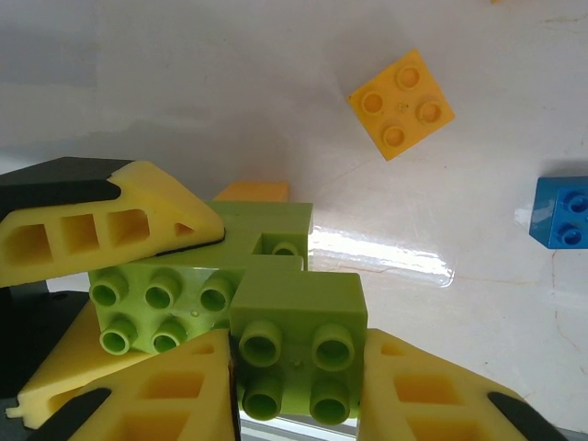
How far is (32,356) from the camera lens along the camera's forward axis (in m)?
0.11

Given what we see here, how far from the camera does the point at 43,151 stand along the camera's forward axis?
0.692ft

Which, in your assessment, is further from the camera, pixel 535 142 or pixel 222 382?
pixel 535 142

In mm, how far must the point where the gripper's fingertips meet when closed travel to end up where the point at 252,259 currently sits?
28

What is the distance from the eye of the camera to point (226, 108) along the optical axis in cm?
19.0

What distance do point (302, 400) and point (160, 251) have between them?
0.06m

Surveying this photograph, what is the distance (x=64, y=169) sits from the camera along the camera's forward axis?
11.0cm

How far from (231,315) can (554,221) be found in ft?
0.54

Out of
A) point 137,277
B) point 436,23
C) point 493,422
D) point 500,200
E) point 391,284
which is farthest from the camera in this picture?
point 391,284

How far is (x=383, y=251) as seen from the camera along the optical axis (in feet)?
0.68

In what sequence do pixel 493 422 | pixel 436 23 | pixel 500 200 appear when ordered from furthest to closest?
pixel 500 200, pixel 436 23, pixel 493 422

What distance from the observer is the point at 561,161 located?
178 millimetres

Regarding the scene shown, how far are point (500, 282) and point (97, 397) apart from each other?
20.8cm

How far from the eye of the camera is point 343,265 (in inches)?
8.34

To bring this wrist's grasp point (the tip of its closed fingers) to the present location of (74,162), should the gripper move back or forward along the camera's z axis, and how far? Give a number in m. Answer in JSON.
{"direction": "forward", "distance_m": 0.029}

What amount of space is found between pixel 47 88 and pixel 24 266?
15.0 centimetres

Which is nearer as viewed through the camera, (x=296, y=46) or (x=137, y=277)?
(x=137, y=277)

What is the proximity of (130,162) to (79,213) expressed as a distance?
0.102ft

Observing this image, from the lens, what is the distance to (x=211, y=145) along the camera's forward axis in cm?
19.7

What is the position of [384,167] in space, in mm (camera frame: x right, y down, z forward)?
(49, -28, 190)

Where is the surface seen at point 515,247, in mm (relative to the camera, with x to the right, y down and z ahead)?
(122, 15, 195)

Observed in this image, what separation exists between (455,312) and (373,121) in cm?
13.2

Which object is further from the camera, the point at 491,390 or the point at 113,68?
the point at 113,68

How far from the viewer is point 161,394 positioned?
0.07 metres

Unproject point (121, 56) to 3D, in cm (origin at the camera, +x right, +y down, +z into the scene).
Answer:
(-8.9, -8.6, 18.7)

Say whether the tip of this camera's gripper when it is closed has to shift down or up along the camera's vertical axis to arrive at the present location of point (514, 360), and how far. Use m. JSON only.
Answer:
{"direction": "down", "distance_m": 0.052}

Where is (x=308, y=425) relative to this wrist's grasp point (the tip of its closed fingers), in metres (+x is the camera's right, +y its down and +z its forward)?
(0.010, 0.114, 0.163)
